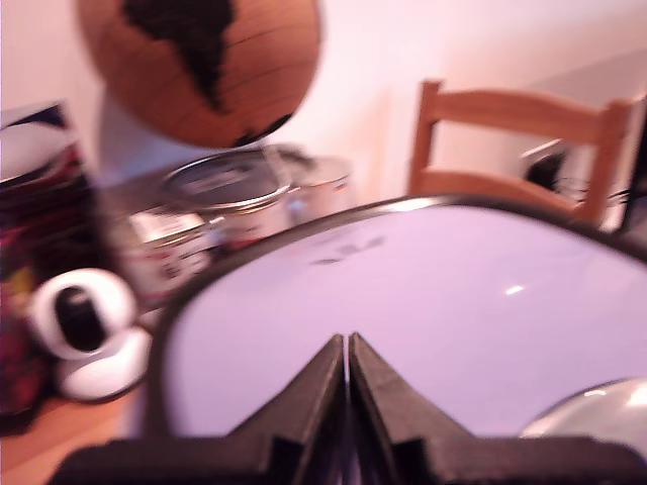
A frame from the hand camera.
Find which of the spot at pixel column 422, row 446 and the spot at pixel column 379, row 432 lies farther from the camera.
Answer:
spot at pixel column 379, row 432
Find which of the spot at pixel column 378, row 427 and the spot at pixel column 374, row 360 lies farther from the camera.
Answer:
spot at pixel column 374, row 360
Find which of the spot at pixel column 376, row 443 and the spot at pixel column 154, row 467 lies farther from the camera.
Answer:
spot at pixel column 376, row 443
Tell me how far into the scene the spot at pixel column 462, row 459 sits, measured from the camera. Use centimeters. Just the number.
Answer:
5.3
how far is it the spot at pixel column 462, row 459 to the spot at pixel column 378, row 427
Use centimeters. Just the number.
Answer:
3.2
